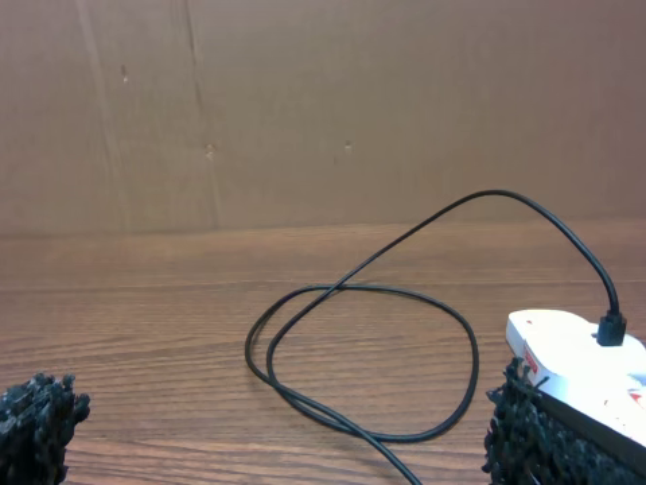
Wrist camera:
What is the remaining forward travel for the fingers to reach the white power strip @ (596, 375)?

approx. 14.0 centimeters

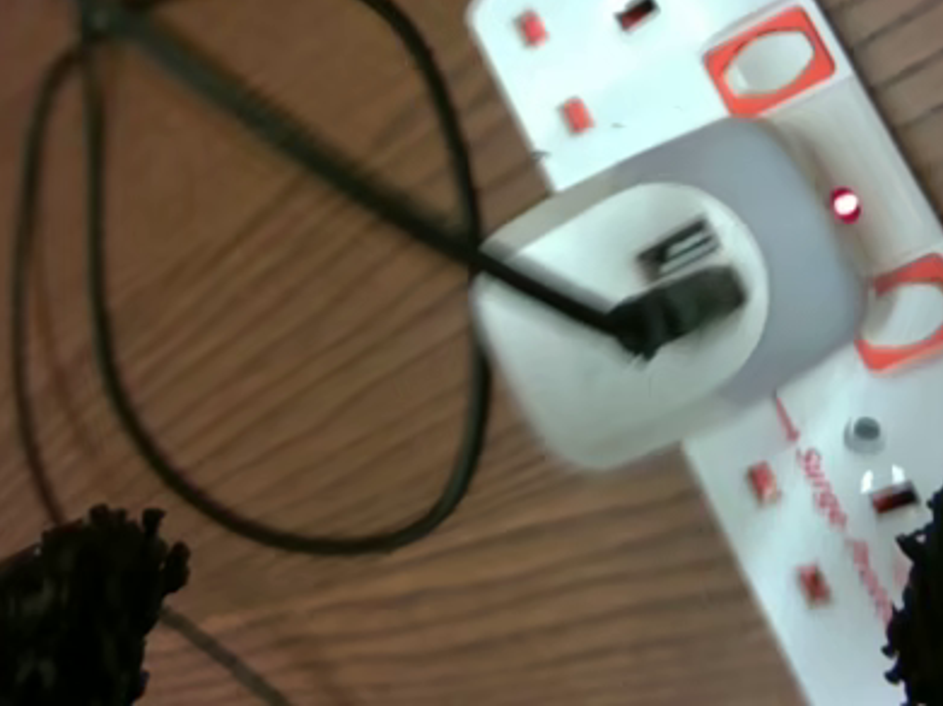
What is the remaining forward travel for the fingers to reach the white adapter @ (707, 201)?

approx. 4.7 centimeters

